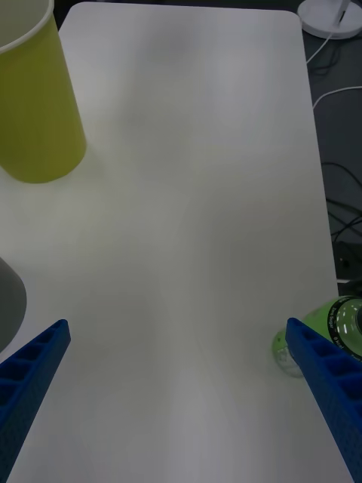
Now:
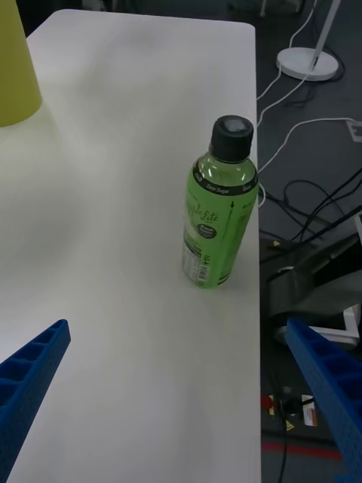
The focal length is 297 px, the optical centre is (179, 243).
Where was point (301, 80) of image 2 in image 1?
[325, 39]
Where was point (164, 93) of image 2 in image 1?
[216, 122]
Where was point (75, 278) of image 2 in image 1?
[169, 374]
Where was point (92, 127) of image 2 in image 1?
[147, 176]
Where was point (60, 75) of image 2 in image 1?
[98, 104]
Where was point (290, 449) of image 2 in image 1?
hidden
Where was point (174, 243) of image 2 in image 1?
[260, 325]
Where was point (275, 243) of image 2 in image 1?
hidden
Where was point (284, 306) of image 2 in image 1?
hidden
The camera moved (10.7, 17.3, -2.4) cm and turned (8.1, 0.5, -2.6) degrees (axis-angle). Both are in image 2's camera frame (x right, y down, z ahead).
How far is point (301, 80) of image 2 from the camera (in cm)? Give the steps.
In image 1: (325, 39)
Lens distortion: small
Without the rotation = (325, 39) rotated by (-8.1, -0.5, 2.6) degrees = (318, 102)
Shift in y = 102 − 80 = 22 px
Pixels from centre = 102 − 243 = -141 px
Depth = (focal length × move down − pixels from centre × move ahead) ÷ shift = (297 × 17.3 − (-141) × (-2.4)) ÷ 22 = (5138.1 − 338.4) ÷ 22 = 4799.7 ÷ 22 = 218.2 cm
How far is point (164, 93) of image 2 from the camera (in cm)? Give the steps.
In image 1: (216, 122)
Lens distortion: small
Without the rotation = (216, 122) rotated by (-8.1, -0.5, 2.6) degrees = (216, 170)
Shift in y = 170 − 93 = 77 px
Pixels from centre = 170 − 243 = -73 px
Depth = (focal length × move down − pixels from centre × move ahead) ÷ shift = (297 × 17.3 − (-73) × (-2.4)) ÷ 77 = (5138.1 − 175.2) ÷ 77 = 4962.9 ÷ 77 = 64.5 cm
